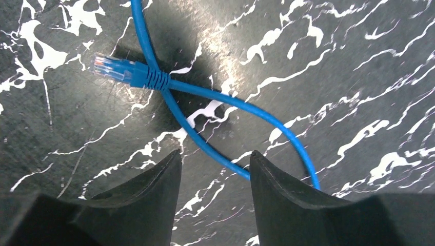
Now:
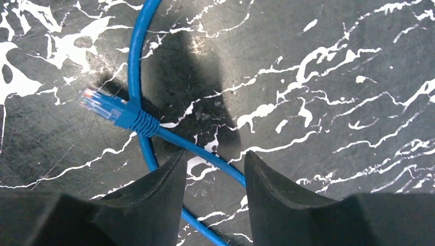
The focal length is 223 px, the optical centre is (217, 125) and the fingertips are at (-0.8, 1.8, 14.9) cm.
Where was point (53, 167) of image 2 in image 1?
[94, 130]
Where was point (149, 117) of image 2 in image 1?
[159, 72]
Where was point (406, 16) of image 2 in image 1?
out of view
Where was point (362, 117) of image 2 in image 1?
[380, 22]
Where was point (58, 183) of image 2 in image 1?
[101, 144]
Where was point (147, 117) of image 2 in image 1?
[157, 71]
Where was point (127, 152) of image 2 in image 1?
[153, 105]
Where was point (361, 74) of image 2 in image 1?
out of view
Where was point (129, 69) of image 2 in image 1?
[136, 22]
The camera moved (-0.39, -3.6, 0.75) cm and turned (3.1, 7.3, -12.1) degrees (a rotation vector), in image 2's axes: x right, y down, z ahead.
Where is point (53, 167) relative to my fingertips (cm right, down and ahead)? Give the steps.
Same point in image 1: (94, 130)
Lens distortion: small
Corrected for the turn = (94, 130) rotated by (-3.1, -7.3, 12.1) degrees = (55, 112)
Shift in y = 112 - 167 = -55 px
Pixels from centre = 112 - 125 = -13 px
Depth = (focal length · move down - pixels from centre · move ahead) / shift = (223 · (-3.6) - (-13) · 0.75) / (-55) = (-802.8 - (-9.75)) / (-55) = -793.05 / (-55) = 14.4 cm
Right of the camera ≈ -10.8 cm
Down from the camera ≈ 2.8 cm
From the fingertips = (right, down, depth) - fingertips = (-10.8, 2.8, 14.4) - (-0.8, 1.8, 14.9) = (-10.0, 1.0, -0.5) cm
Between the fingers? no
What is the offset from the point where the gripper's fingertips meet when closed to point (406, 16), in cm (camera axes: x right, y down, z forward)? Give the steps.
Same point in image 1: out of view, so can't triangulate
Depth by eye ≈ 15.1 cm
Right of the camera ≈ 12.9 cm
Down from the camera ≈ -7.5 cm
From the fingertips = (right, down, depth) - fingertips = (12.9, -7.5, 15.1) - (-0.8, 1.8, 14.9) = (13.7, -9.3, 0.2) cm
Between the fingers? no
